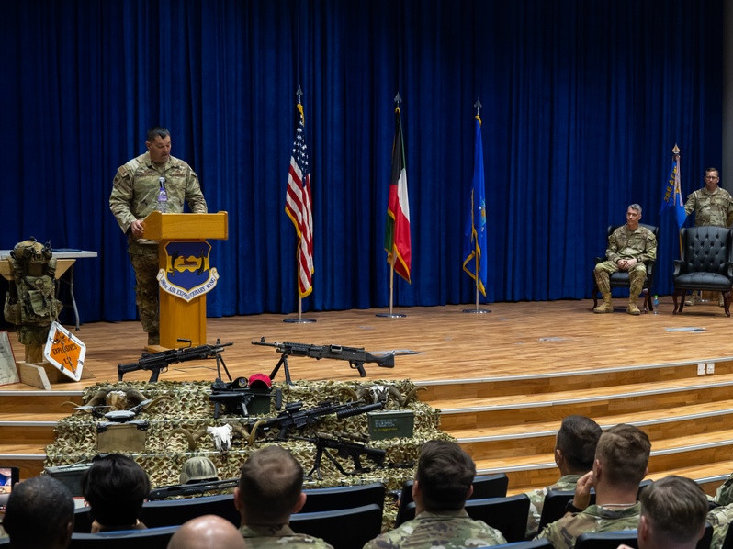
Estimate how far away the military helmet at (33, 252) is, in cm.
578.5
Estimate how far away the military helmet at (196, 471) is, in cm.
420.7
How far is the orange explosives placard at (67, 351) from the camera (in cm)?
566.8
